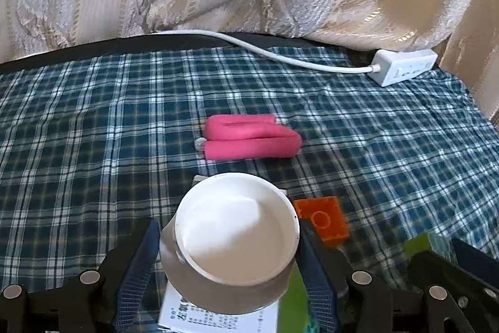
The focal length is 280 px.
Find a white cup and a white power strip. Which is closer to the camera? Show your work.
White cup: at (235, 223), depth ≈ 10.9 cm
White power strip: at (395, 66), depth ≈ 31.1 cm
Comparison: 10.9 < 31.1
Closer: white cup
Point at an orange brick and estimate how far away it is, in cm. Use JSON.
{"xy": [325, 215], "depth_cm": 17.1}
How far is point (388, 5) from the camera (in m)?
0.32
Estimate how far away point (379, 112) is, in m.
0.29
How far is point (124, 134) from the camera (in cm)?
23.0
